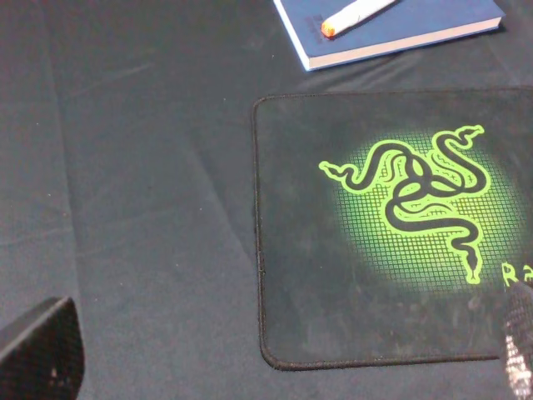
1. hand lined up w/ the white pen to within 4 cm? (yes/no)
no
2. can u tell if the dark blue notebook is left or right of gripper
Going by the photo, right.
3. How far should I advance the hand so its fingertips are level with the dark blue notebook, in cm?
Approximately 42.4 cm.
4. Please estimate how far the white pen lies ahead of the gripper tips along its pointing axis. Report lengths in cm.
41.3 cm or so.
